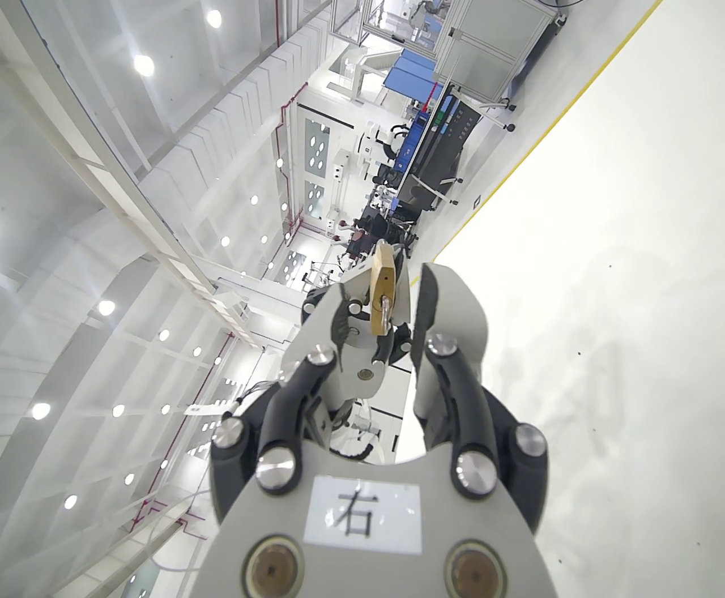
Q1. Give the depth of the spot at pixel column 606, row 57 relative to the camera.
Options: 29.1in | 16.0in | 52.9in | 96.1in
A1. 52.9in

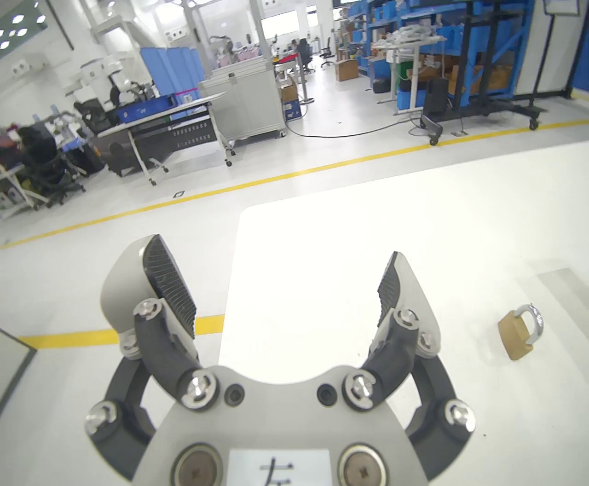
Q2. Give the depth of the spot at pixel column 160, row 141 relative to the camera.
Options: 155.0in | 104.0in
A2. 104.0in

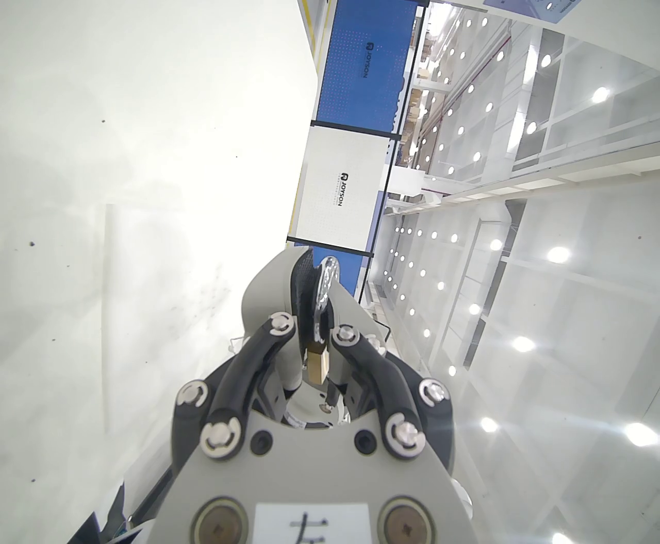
Q3. Give the depth of the spot at pixel column 478, row 326 relative to the camera.
Options: 309.9in | 168.3in
A3. 309.9in

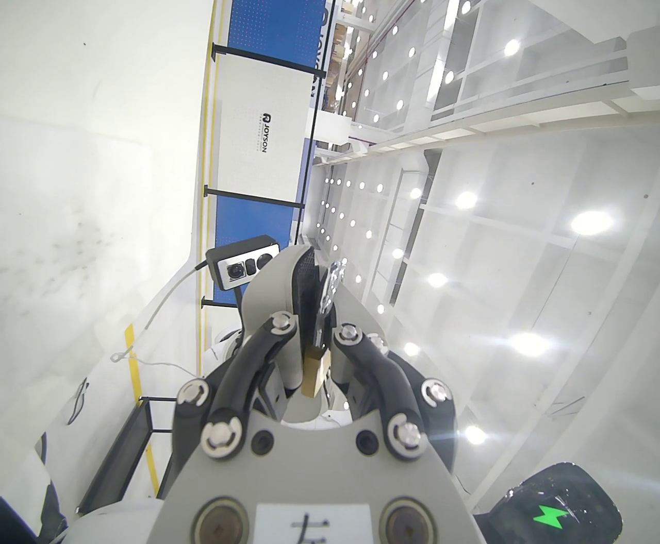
Q4. Give the depth of the spot at pixel column 326, row 4 relative to the camera.
Options: 49.8in | 86.7in
A4. 86.7in

